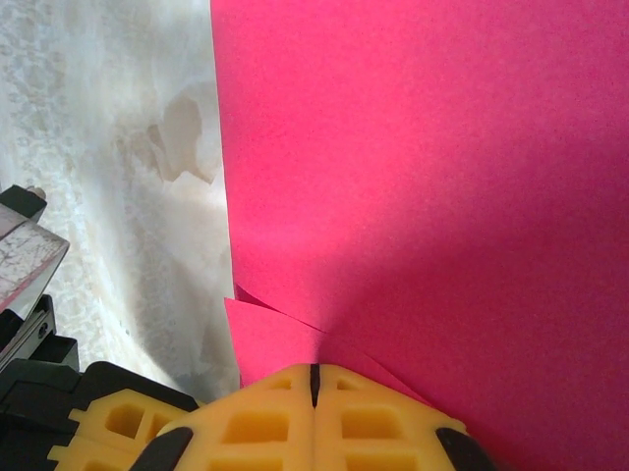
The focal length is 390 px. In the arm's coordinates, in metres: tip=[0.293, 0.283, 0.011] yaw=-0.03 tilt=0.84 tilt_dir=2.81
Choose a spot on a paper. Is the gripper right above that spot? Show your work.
Paper: pixel (427, 152)
Going straight down, the gripper lands at: (325, 381)
Gap right in the image ≈ 0.024 m
Gap up in the image ≈ 0.055 m
Image right, in the arm's axes = (cos(yaw), sin(yaw)) = (cos(-0.03), sin(-0.03)) = (1.000, -0.030)
Image up, in the arm's axes = (-sin(yaw), cos(yaw)) = (0.030, 1.000)
Move = gap right × image right + gap up × image up = 0.024 × (1.000, -0.030) + 0.055 × (0.030, 1.000) = (0.026, 0.054) m
New position = tip + move = (0.293, 0.283) + (0.026, 0.054) = (0.319, 0.337) m
Distance to move = √(0.026² + 0.054²) = 0.060 m
Lined up (within 0.02 m)? 0.060 ≥ 0.02, so no
